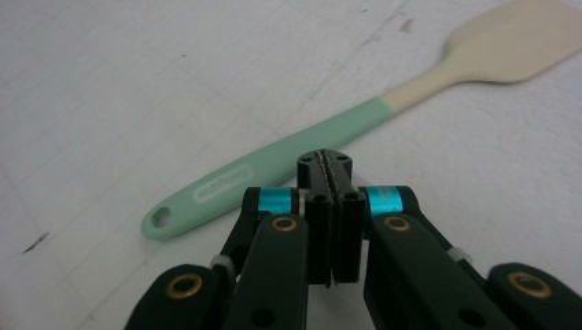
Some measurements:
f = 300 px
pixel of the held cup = Not in the image.
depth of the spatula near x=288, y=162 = 10.3cm.
